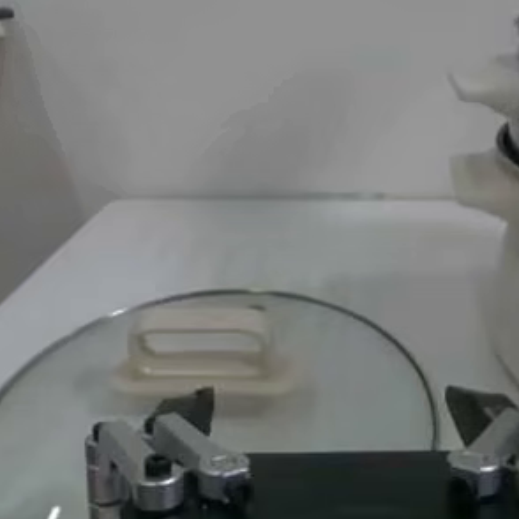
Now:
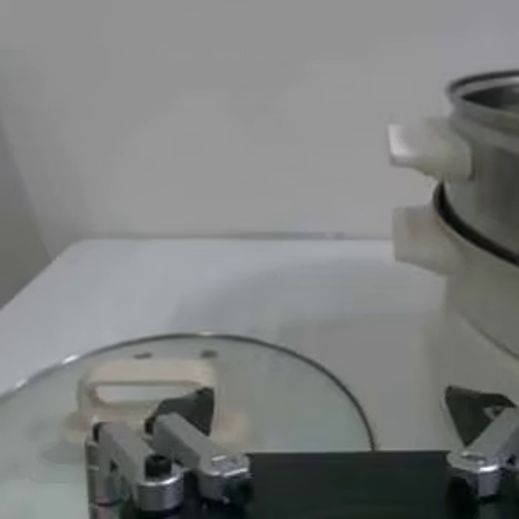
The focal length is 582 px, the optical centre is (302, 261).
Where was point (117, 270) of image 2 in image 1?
[155, 228]
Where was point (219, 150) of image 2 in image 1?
[258, 105]
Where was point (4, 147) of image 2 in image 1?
[39, 104]
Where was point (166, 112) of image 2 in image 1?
[203, 65]
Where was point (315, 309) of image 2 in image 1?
[359, 265]
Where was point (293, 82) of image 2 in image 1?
[335, 30]
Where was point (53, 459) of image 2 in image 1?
[102, 410]
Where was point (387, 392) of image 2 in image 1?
[440, 347]
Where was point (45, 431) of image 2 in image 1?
[92, 383]
